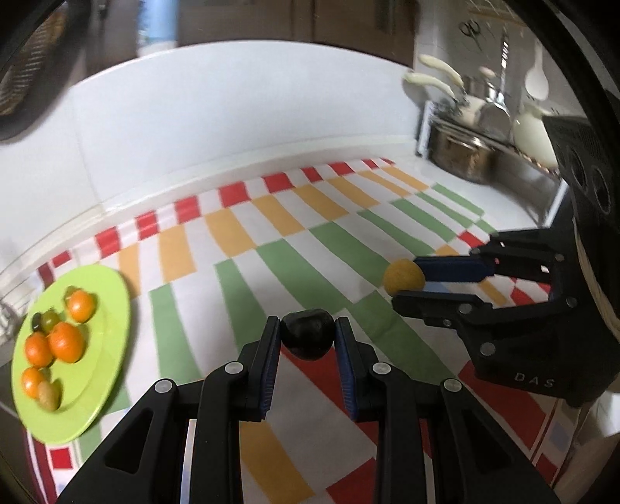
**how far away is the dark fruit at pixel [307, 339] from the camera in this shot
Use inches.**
That's 4.5 inches.

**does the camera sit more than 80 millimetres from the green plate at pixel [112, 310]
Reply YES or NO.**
YES

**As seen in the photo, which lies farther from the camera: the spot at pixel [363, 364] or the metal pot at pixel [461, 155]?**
The metal pot at pixel [461, 155] is more distant.

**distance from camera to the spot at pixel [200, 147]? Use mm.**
About 293 millimetres from the camera.

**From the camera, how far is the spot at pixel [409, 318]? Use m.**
The camera is 0.192 metres from the spot at pixel [409, 318].

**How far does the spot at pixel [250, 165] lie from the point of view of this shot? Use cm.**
It's 34.4 centimetres away.

